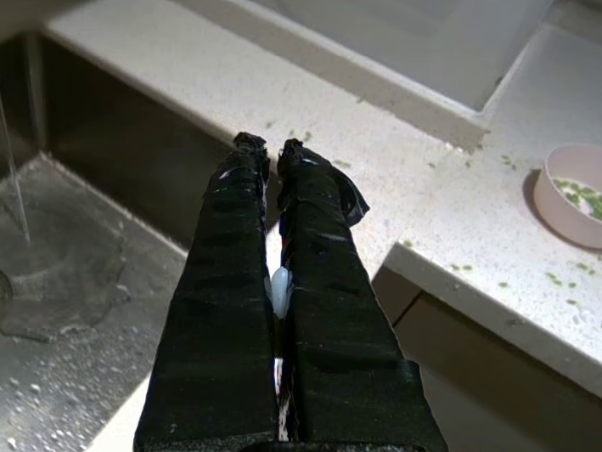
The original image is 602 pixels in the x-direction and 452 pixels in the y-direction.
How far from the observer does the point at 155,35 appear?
2.173 ft

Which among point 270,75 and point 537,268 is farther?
point 270,75

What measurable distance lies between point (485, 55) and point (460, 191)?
143 millimetres

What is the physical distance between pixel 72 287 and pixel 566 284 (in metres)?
0.541

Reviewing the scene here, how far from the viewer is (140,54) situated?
631 mm

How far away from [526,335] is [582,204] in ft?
0.612

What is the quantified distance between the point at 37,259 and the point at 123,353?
0.172 meters

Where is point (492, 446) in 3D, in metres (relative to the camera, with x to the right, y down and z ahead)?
(0.224, 0.262, 0.705)

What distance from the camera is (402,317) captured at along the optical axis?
0.641 m

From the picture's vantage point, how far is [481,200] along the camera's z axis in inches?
24.43

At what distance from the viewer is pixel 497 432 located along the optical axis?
684 millimetres

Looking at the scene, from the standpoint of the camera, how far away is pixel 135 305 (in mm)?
665

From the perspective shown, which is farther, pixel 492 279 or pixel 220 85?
pixel 220 85

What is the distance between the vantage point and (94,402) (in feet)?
1.907

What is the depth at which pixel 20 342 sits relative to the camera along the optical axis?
1.950ft

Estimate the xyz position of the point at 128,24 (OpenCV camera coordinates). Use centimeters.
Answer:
(-21.6, -25.4, 66.4)

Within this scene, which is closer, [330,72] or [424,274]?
[424,274]
